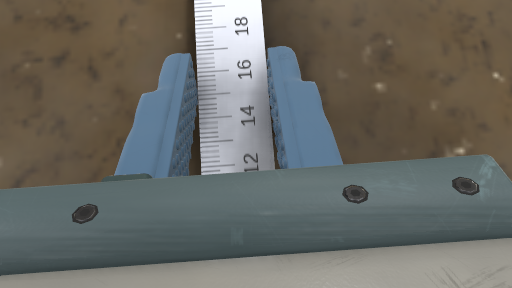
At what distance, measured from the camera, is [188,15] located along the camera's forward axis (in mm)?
198

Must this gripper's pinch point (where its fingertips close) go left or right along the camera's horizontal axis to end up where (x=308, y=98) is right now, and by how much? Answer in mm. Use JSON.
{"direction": "right", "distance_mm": 27}

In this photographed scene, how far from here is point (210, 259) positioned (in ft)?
0.216

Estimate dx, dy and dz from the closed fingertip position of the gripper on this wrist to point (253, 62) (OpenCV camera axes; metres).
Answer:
(0.009, -0.006, 0.008)

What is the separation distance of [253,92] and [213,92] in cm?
1.7

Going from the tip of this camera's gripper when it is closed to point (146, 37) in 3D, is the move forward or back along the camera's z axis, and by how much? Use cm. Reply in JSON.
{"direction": "forward", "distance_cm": 3.5}

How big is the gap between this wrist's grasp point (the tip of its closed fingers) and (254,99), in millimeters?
15

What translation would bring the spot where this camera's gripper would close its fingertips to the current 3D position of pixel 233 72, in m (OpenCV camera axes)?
(0.001, -0.001, 0.007)

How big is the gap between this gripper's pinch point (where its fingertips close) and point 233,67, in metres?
0.008

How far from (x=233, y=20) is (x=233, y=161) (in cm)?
6.3

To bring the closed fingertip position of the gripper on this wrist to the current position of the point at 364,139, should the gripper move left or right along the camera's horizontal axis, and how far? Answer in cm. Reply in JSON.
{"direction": "right", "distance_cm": 6.1}

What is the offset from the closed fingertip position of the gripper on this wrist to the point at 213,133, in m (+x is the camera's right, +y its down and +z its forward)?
(-0.007, 0.025, 0.001)

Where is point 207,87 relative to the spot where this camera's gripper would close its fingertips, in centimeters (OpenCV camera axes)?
(-1.0, 0.6, 0.5)

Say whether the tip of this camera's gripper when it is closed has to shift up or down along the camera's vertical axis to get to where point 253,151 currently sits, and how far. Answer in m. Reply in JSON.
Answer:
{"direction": "down", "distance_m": 0.033}

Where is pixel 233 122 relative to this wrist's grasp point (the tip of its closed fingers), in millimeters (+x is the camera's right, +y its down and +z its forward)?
(1, 21, 2)

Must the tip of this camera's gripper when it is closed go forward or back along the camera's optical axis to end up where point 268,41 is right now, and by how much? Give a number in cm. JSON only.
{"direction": "forward", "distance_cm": 3.4}

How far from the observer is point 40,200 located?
0.248 feet

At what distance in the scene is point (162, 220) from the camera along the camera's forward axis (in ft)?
0.230

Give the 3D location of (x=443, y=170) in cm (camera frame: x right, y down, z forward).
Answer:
(3.7, 0.5, 7.6)
